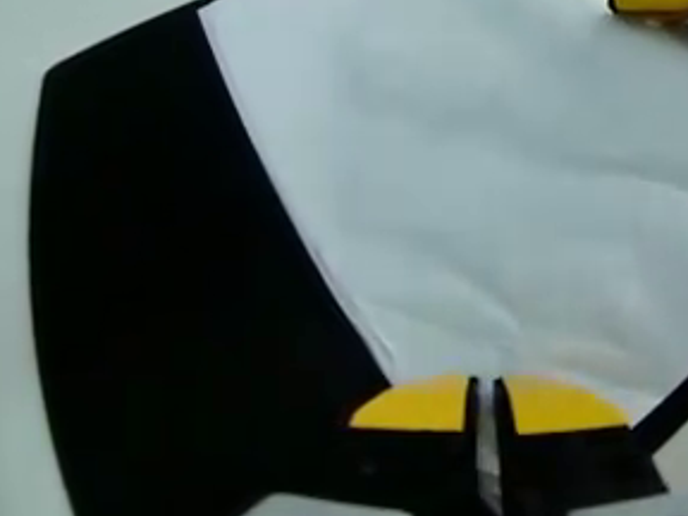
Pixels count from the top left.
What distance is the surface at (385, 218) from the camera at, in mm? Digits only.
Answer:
161
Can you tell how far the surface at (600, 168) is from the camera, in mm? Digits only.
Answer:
152
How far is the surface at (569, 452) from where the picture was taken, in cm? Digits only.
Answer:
7.9
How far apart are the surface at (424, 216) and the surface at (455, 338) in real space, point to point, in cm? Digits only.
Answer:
4.3
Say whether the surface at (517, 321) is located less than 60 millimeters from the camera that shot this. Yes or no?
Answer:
no
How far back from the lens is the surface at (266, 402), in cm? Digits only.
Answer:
13.7
